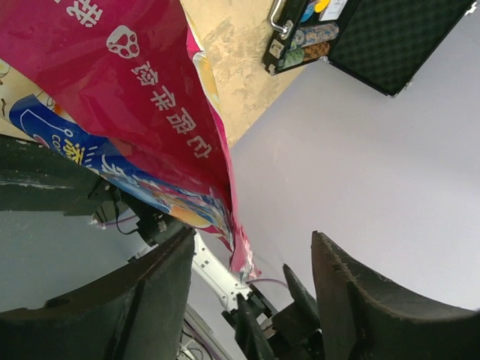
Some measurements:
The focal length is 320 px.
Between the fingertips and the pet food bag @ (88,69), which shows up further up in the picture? The pet food bag @ (88,69)
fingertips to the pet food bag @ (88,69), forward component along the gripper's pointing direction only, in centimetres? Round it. Roughly 9 centimetres
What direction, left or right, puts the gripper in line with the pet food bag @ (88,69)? Left
